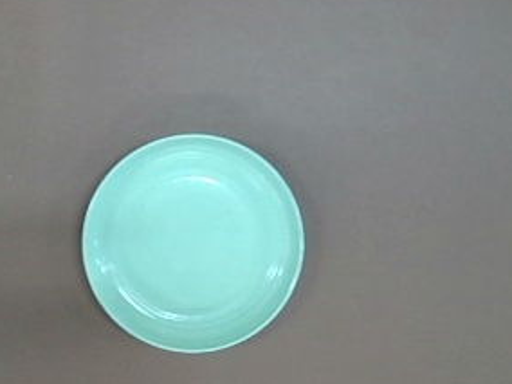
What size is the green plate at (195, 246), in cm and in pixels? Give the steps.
Physical size ≈ 20.0 cm
Edge pixels: (82, 243), (303, 243)
Apparent size = 303 − 82 = 221 px
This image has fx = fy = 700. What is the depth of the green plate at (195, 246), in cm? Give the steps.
Depth = focal length × physical size / apparent size = 700 × 20.0 / 221 = 63.3 cm
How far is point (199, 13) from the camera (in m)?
0.637
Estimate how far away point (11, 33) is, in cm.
64.0
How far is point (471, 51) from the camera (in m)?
0.636
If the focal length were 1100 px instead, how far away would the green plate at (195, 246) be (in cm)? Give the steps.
Depth = focal length × physical size / apparent size = 1100 × 20.0 / 221 = 99.5 cm
